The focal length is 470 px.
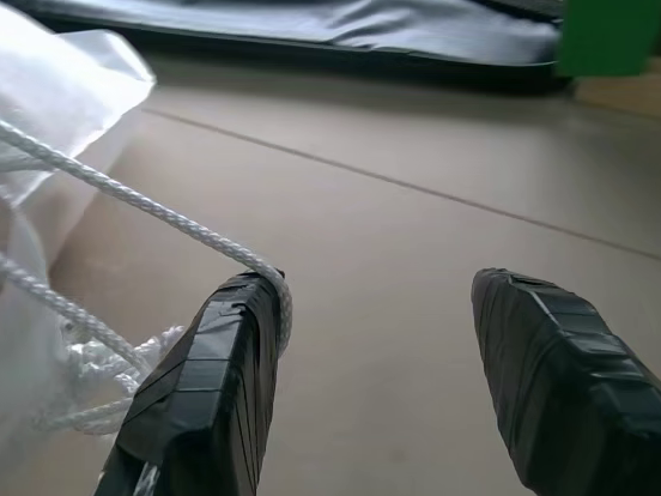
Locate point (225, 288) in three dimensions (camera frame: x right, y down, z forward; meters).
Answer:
(-0.019, 0.007, 0.083)

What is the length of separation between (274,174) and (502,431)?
0.663 feet

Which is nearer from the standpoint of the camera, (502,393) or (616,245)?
(502,393)

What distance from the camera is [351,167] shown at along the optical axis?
10.48 inches

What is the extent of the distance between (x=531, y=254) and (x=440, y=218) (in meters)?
0.04

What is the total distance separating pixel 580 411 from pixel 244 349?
0.150ft

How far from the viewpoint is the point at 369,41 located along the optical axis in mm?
330

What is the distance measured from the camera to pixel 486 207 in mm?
240

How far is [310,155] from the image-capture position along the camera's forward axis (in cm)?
27.6

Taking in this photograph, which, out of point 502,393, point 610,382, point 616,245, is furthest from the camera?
point 616,245

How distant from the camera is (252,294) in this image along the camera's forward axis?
0.266 feet

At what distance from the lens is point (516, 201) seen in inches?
9.57

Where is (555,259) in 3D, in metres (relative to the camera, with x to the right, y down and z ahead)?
(0.101, 0.005, 0.214)

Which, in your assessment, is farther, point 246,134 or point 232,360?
point 246,134

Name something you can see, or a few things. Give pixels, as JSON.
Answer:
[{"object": "white cord", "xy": [110, 185]}]

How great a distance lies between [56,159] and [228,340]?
7.5 centimetres

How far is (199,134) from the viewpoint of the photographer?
298 millimetres

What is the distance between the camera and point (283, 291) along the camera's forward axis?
0.10 m
